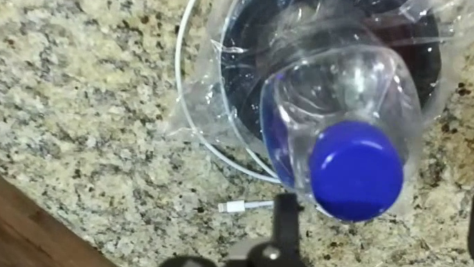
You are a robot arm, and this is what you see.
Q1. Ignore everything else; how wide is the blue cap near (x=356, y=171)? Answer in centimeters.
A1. 2.8 centimeters

